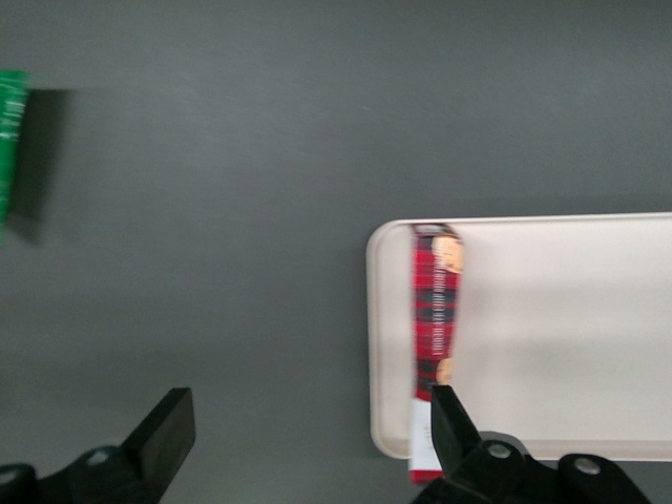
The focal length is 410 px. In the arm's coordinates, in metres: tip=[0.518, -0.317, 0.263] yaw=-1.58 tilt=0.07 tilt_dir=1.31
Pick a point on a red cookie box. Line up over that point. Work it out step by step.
Red cookie box: at (435, 326)
Going straight down, the gripper lands at: (342, 272)
Error right in the image ≈ 0.086 m
Error up in the image ≈ -0.041 m
Image right, in the arm's axes = (cos(yaw), sin(yaw)) = (cos(-1.58), sin(-1.58)) = (-0.009, -1.000)
Image up, in the arm's axes = (-sin(yaw), cos(yaw)) = (1.000, -0.009)
Move = error right × image right + error up × image up = 0.086 × (-0.009, -1.000) + (-0.041) × (1.000, -0.009) = (-0.042, -0.086) m
Target = tip + move = (0.518, -0.317) + (-0.042, -0.086) = (0.476, -0.403) m
Length of the move = √((-0.042)² + (-0.086)²) = 0.096 m
Lined up to begin with (within 0.02 m)? 0.096 ≥ 0.02, so no
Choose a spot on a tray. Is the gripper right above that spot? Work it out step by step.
Tray: at (567, 336)
Going straight down, the gripper lands at: (342, 272)
Error right in the image ≈ 0.227 m
Error up in the image ≈ -0.065 m
Image right, in the arm's axes = (cos(yaw), sin(yaw)) = (cos(-1.58), sin(-1.58)) = (-0.009, -1.000)
Image up, in the arm's axes = (-sin(yaw), cos(yaw)) = (1.000, -0.009)
Move = error right × image right + error up × image up = 0.227 × (-0.009, -1.000) + (-0.065) × (1.000, -0.009) = (-0.067, -0.226) m
Target = tip + move = (0.518, -0.317) + (-0.067, -0.226) = (0.451, -0.543) m
Length of the move = √((-0.067)² + (-0.226)²) = 0.236 m
Lined up (within 0.02 m)? 0.236 ≥ 0.02, so no
